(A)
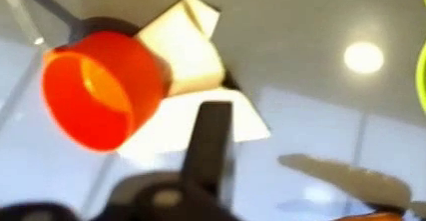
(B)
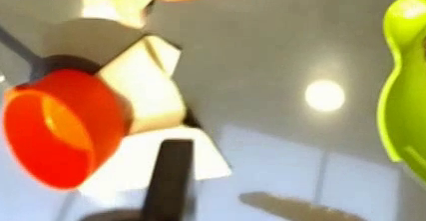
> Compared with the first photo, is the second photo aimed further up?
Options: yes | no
yes
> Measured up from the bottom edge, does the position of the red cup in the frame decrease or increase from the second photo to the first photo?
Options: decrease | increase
increase
